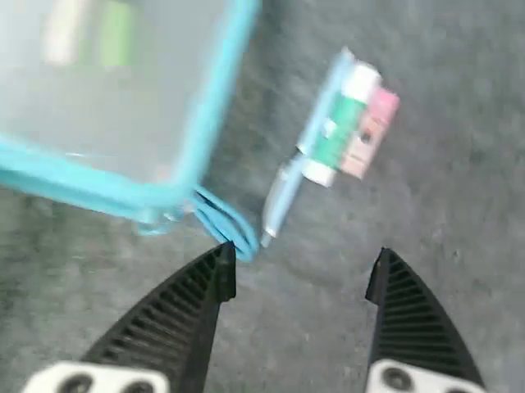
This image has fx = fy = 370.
How big is the green-and-white glue stick seen at x=363, y=79 along its longest side? Measure in cm. No need to be exact.
8 centimeters
Width of the green-and-white glue stick seen at x=363, y=79 please. Measure in cm. No need to be exact.
2 centimeters
What's the depth to the green-and-white glue stick seen at x=363, y=79? Measure in cm. No need to be exact.
24 centimeters
Sanity check: how long is the pink eraser seen at x=365, y=142 really? Measure in cm. No need to be exact.
6 centimeters
How much distance separates the camera from the pink eraser seen at x=365, y=142? Measure in cm. No need to be exact.
25 centimeters
What distance is there between the green-and-white glue stick seen at x=363, y=79 and the pink eraser seen at x=365, y=142? Measure in cm. No need to be exact.
4 centimeters
What's the distance to the light-blue pen seen at x=285, y=187 from the camera position? Measure in cm. No need to be exact.
26 centimeters
